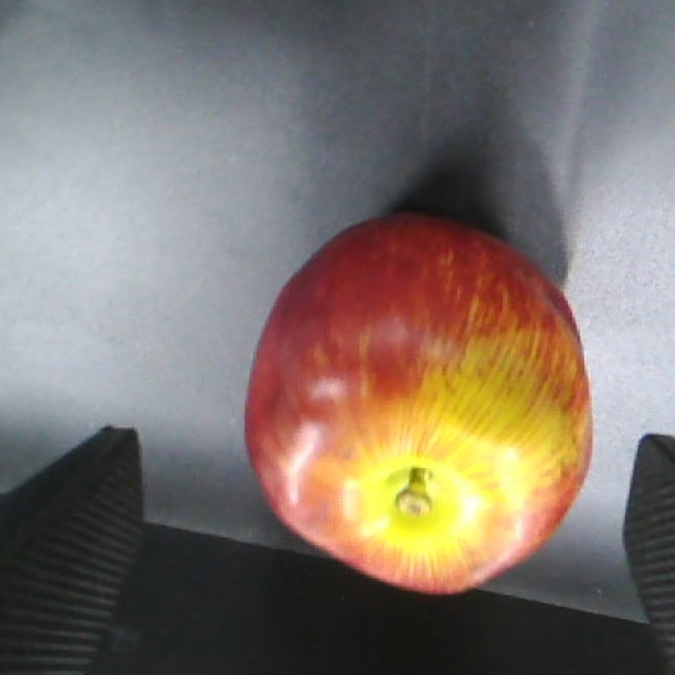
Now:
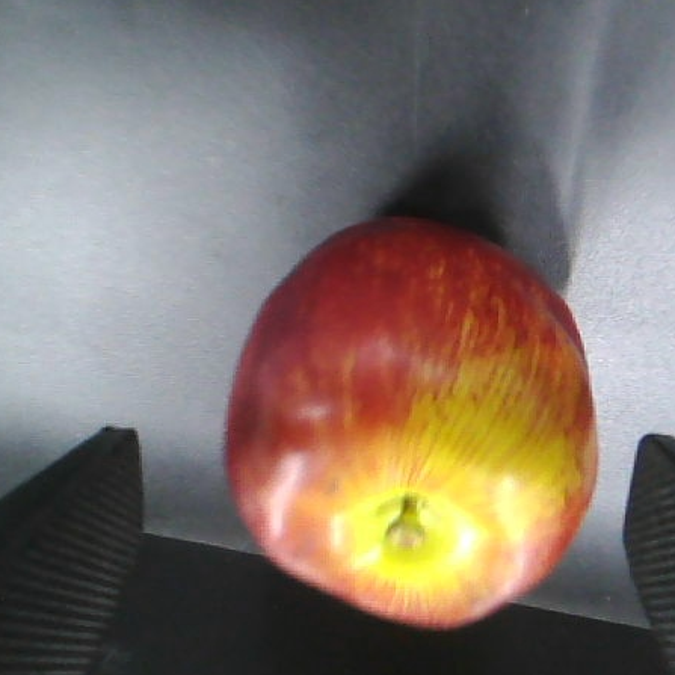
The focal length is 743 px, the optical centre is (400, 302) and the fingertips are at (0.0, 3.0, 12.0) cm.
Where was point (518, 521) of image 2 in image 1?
[518, 490]
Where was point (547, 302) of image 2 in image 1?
[547, 293]
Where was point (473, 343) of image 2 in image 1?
[479, 324]
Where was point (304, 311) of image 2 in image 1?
[323, 294]
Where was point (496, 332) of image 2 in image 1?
[500, 315]
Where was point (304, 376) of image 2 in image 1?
[323, 352]
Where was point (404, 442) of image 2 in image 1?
[415, 412]
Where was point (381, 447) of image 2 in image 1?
[394, 417]
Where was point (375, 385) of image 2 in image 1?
[389, 360]
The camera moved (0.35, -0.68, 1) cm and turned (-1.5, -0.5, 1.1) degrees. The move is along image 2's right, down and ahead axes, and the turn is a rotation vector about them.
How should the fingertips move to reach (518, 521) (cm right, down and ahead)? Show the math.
In image 1: (518, 490)
Lens distortion: small
Without the rotation = (518, 490) rotated by (1.5, 0.5, -1.1) degrees = (527, 467)
Shift in y = 467 - 521 = -54 px
Pixels from centre = 467 - 302 = 165 px
Depth = (focal length * move down - pixels from centre * move ahead) / shift = (743 * (-0.68) - 165 * 1) / (-54) = (-505.24 - 165) / (-54) = -670.24 / (-54) = 12.4 cm
Right of the camera = (x - centre x) * depth / focal length = (518 - 400) * 12.4 / 743 = 2.0 cm
Down from the camera = (y - centre y) * depth / focal length = (521 - 302) * 12.4 / 743 = 3.7 cm
Offset = (right, down, depth) - fingertips = (2.0, 3.7, 12.4) - (0.0, 3.0, 12.0) = (2.0, 0.7, 0.4) cm
Between the fingers? yes
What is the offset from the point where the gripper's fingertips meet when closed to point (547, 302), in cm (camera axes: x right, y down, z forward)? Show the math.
In image 1: (547, 293)
Lens distortion: small
Without the rotation = (547, 293) rotated by (1.5, 0.5, -1.1) degrees = (553, 271)
Shift in y = 271 - 302 = -31 px
Pixels from centre = 271 - 302 = -31 px
Depth = (focal length * move down - pixels from centre * move ahead) / shift = (743 * (-0.68) - (-31) * 1) / (-31) = (-505.24 - (-31)) / (-31) = -474.24 / (-31) = 15.3 cm
Right of the camera = (x - centre x) * depth / focal length = (547 - 400) * 15.3 / 743 = 3.0 cm
Down from the camera = (y - centre y) * depth / focal length = (302 - 302) * 15.3 / 743 = 0.0 cm
Offset = (right, down, depth) - fingertips = (3.0, 0.0, 15.3) - (0.0, 3.0, 12.0) = (3.0, -3.0, 3.3) cm
Between the fingers? no
